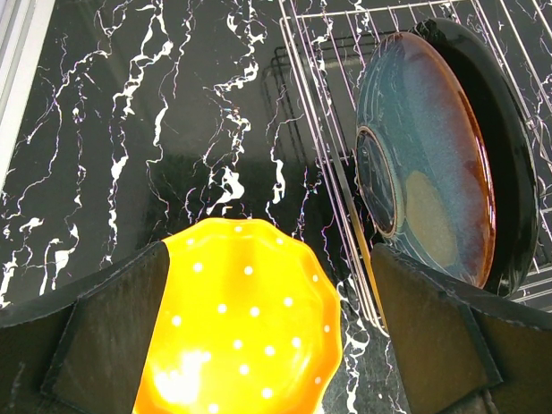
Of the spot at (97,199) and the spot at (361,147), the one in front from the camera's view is the spot at (361,147).
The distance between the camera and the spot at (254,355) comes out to twelve inches.
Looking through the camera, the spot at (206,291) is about thirteen inches away.
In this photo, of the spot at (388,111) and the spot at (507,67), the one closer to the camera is the spot at (388,111).
